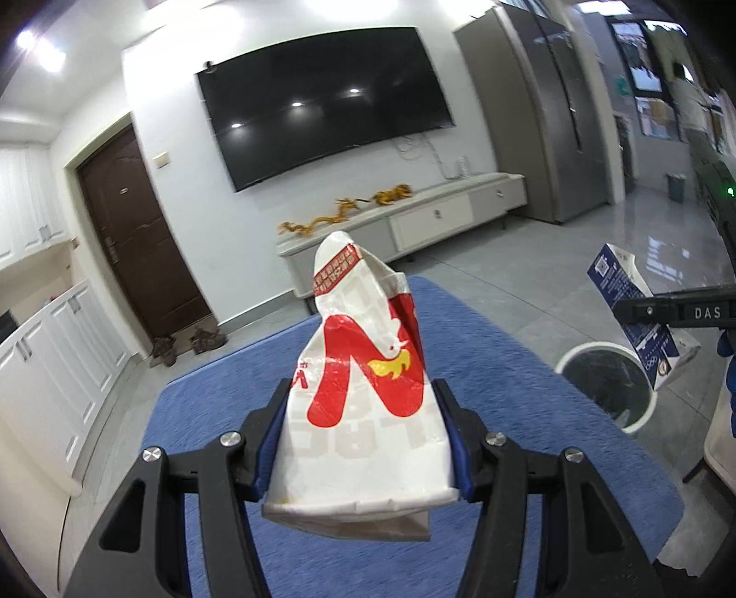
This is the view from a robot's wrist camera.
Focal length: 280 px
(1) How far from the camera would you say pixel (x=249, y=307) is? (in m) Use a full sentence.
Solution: Pixel (x=249, y=307) is at a depth of 1.784 meters.
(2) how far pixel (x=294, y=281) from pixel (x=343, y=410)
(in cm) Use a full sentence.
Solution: The 3D distance between pixel (x=294, y=281) and pixel (x=343, y=410) comes to 149.1 centimeters.
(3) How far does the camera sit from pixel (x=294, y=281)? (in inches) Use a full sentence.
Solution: The range from the camera to pixel (x=294, y=281) is 59.9 inches.
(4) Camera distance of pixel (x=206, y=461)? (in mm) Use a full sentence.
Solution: Seen from the camera, pixel (x=206, y=461) lies at a depth of 61 millimeters.
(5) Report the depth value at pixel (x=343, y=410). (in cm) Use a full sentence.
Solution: Pixel (x=343, y=410) has a depth from the camera of 9.2 centimeters.
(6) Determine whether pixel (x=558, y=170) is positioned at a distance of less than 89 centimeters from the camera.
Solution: No
